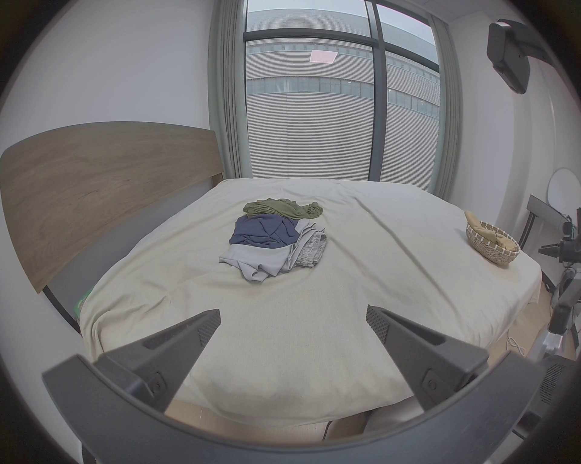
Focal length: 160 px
depth margin point (335,167) over point (323,241) - 119 centimeters
point (290,171) camera range - 168 centimeters
estimated depth of point (238,195) - 90 centimeters
which nearer point (348,199) or point (267,352) - Point (267,352)
point (238,128) distance to camera - 123 centimeters
point (238,128) to point (267,352) straight line - 160 centimeters
